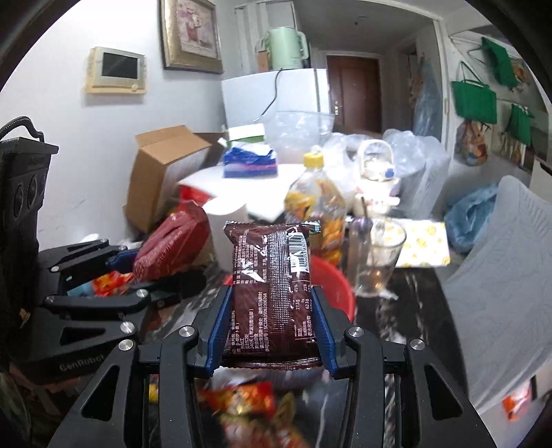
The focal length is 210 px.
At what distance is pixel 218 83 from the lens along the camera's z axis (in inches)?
37.09

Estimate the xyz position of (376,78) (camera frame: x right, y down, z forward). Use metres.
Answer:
(1.762, -2.634, 2.508)

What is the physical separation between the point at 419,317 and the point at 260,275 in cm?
29.5

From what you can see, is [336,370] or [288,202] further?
[288,202]

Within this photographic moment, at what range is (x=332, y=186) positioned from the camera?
0.29m

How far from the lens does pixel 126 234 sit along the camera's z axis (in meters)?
0.53

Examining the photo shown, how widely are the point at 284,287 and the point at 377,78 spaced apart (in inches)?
157.04

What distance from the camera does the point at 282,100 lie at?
32.47 inches

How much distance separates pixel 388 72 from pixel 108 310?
384.3 centimetres

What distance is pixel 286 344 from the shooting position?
0.317ft

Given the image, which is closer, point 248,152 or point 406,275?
point 406,275

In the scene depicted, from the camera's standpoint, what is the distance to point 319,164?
28.6cm

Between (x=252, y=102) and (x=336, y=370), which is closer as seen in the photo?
(x=336, y=370)

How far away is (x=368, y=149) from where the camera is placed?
15.91 inches

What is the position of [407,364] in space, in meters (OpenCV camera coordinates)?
(0.050, 0.048, 0.056)

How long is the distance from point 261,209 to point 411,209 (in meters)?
0.40

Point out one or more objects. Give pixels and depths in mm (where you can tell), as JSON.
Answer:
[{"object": "red basket", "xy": [333, 286], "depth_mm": 290}, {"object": "glass", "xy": [377, 258]}, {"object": "brown snack packet", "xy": [272, 286], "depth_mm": 110}]

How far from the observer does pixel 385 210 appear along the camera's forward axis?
16.31 inches
